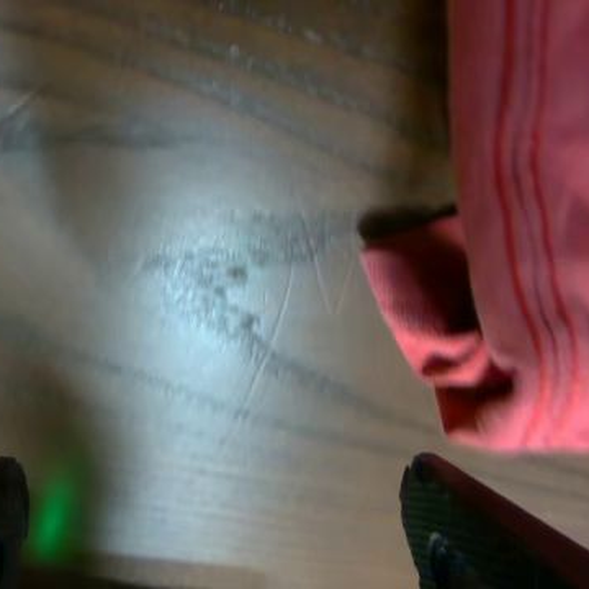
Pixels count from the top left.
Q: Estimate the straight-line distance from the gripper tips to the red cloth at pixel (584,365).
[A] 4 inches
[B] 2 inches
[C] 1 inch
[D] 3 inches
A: [D]
